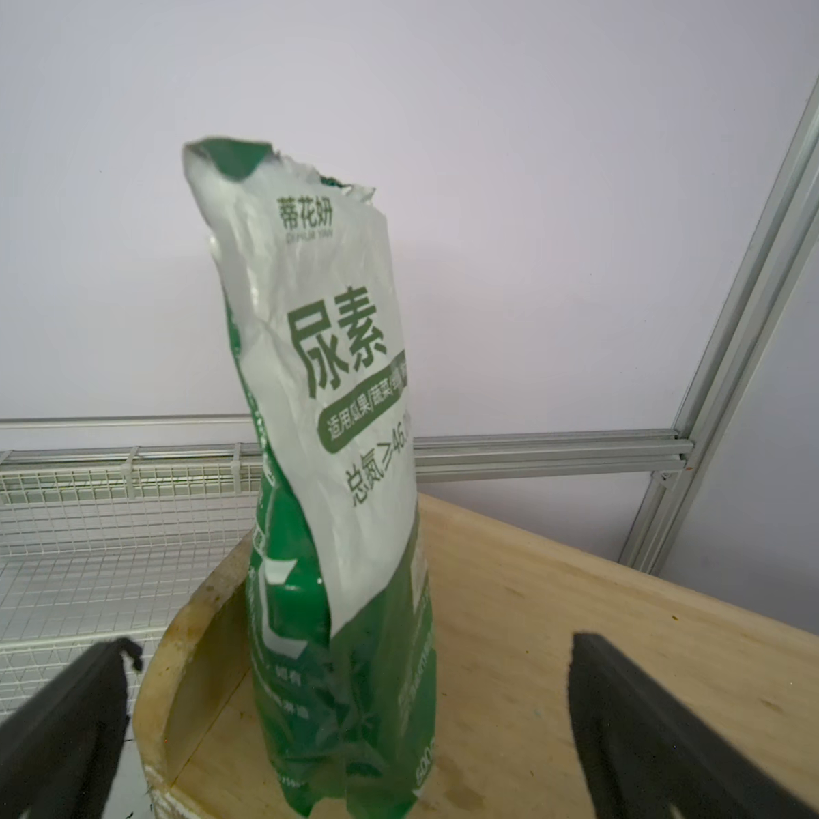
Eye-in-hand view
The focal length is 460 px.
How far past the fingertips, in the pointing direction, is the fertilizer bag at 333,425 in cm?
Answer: 4.1
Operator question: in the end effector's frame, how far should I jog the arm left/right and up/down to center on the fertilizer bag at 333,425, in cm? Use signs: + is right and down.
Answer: (-0.3, -2.9)
